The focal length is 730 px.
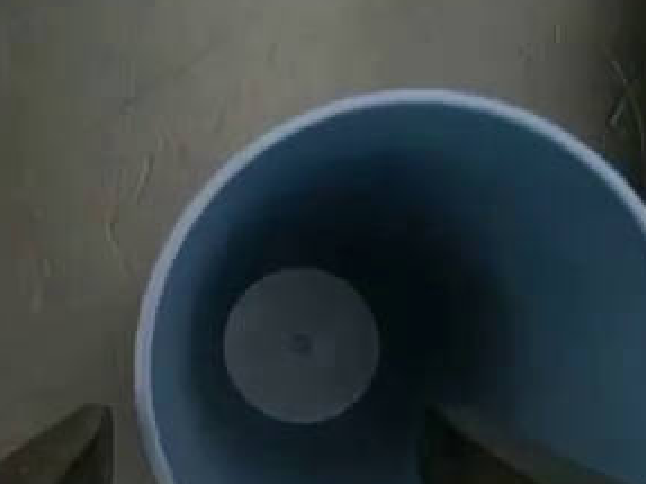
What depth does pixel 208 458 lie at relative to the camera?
5.47 inches

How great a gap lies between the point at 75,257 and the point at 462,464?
165 mm

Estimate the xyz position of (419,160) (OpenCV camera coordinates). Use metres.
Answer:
(0.017, -0.015, 0.141)

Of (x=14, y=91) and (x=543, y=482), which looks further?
(x=14, y=91)

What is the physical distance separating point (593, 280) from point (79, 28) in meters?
0.18

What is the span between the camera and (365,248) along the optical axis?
0.21 meters

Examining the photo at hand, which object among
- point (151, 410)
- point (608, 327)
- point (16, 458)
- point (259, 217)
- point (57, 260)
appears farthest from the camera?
point (57, 260)

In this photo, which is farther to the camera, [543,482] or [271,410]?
[271,410]

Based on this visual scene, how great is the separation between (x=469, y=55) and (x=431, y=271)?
0.10 meters

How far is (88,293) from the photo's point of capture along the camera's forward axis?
0.735 ft

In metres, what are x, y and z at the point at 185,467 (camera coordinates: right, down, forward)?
(-0.023, 0.037, 0.117)

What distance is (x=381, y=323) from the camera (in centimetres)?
23.4

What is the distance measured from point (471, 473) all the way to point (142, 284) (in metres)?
0.16

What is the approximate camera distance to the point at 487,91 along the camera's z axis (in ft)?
0.84

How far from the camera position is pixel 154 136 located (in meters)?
0.23

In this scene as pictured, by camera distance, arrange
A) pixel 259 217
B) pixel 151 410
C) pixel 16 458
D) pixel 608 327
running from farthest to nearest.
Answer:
pixel 259 217 → pixel 608 327 → pixel 151 410 → pixel 16 458

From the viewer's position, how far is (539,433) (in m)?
0.14

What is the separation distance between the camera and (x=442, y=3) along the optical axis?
0.841 ft

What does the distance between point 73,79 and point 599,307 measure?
0.17 m

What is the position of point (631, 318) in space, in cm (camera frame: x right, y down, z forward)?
(4.9, 1.3, 12.8)

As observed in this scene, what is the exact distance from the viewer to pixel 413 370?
0.21 m

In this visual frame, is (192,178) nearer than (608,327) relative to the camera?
No
